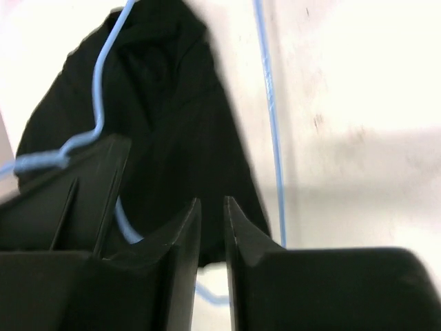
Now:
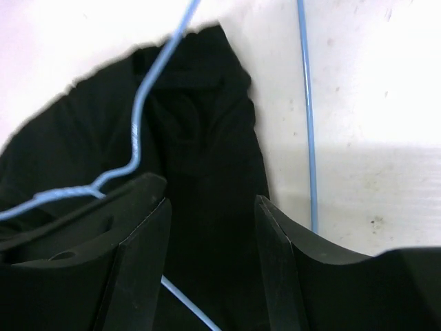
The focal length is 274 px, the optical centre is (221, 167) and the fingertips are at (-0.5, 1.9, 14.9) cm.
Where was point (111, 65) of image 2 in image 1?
[90, 36]
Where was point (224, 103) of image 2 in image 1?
[185, 45]
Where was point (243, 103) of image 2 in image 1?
[199, 44]
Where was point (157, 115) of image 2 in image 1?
[134, 68]
